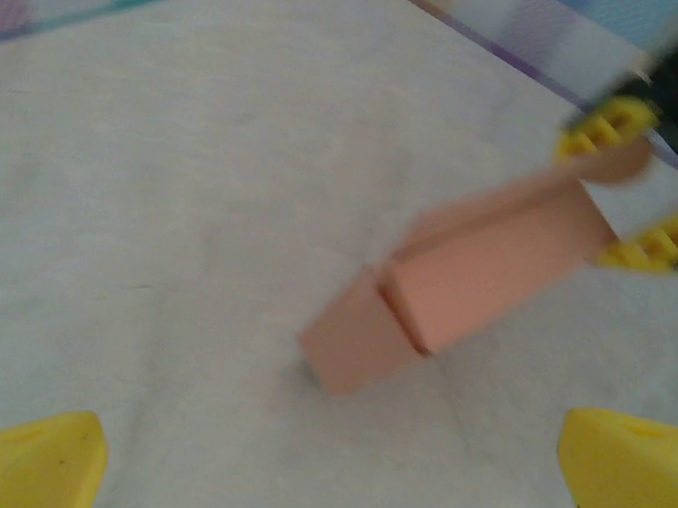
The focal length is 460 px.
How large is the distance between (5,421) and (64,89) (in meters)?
0.27

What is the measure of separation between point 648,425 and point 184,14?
0.54 meters

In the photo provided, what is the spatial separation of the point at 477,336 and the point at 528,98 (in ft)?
1.32

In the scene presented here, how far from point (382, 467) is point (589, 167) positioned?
198 millimetres

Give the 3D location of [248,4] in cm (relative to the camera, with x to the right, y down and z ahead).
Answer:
(-10.7, -29.5, 53.5)

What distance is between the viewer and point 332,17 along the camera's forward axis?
57.7cm

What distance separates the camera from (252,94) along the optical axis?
0.43 m

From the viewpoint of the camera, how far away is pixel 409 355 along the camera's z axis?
7.42 inches

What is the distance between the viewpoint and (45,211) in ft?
0.97

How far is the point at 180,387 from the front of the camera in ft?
0.84

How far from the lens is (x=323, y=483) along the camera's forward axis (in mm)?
248

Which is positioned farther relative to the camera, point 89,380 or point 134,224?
point 134,224

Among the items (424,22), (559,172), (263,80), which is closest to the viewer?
(559,172)

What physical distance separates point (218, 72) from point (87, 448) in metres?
0.42

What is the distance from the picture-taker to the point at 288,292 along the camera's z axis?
31.5 centimetres

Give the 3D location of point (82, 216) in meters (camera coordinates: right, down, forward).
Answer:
(-0.173, -0.025, 0.301)

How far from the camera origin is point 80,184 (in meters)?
0.32

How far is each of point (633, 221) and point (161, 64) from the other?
1.698 feet

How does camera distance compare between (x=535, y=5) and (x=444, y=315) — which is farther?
(x=535, y=5)

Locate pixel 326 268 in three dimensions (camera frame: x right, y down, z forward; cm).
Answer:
(-1.0, 1.1, 33.7)

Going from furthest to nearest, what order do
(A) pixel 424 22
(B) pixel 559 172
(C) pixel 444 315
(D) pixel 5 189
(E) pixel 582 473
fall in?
(A) pixel 424 22 > (D) pixel 5 189 > (B) pixel 559 172 > (C) pixel 444 315 > (E) pixel 582 473

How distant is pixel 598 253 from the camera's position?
0.23 metres

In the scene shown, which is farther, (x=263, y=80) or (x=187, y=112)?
(x=263, y=80)
